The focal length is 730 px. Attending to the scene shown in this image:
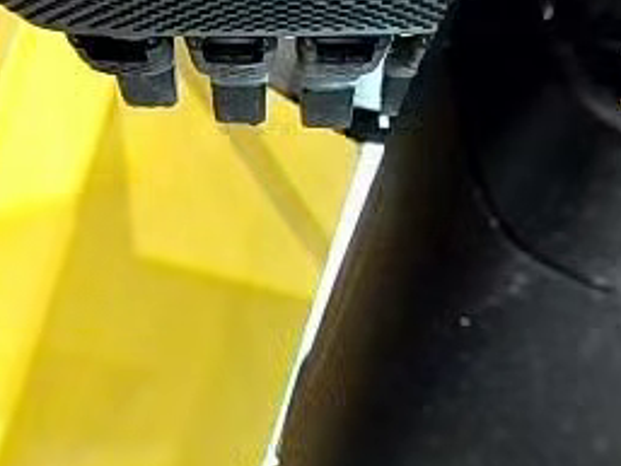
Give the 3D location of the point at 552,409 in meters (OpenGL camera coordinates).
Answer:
(0.022, -0.016, -0.068)

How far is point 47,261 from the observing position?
0.516m

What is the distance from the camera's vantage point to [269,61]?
0.167 m

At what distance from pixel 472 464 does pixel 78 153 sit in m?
0.478

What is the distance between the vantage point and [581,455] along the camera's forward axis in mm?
70

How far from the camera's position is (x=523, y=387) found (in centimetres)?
6.8

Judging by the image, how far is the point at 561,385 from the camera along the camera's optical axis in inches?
2.64

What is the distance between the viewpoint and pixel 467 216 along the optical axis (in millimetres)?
64

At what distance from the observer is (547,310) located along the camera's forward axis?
0.064 metres

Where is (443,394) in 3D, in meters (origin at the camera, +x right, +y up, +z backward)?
(0.013, -0.015, -0.071)

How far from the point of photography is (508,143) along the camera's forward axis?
0.061 meters

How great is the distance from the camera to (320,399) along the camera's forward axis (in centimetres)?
8.2

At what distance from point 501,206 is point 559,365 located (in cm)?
1.6

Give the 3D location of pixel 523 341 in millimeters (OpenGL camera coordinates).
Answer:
(19, -10, -66)
